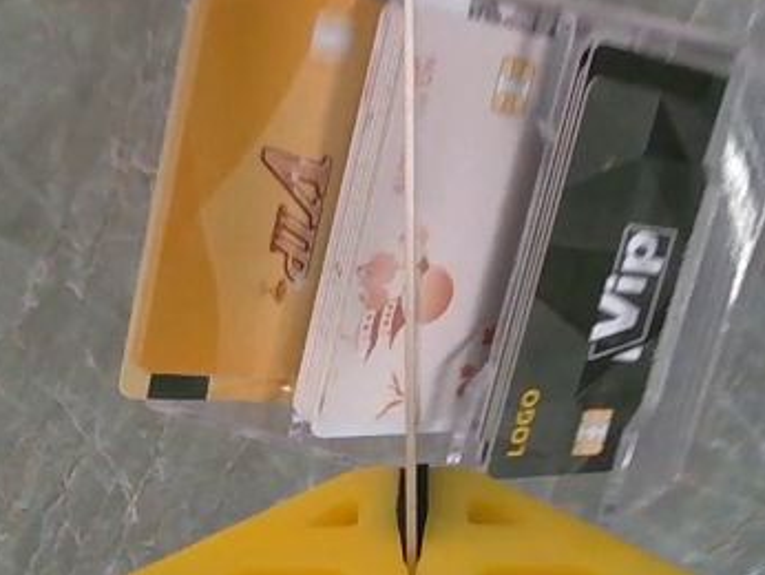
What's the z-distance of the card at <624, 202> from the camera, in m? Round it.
It's 0.18 m away.
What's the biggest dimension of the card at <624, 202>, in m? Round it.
Estimated 0.09 m.
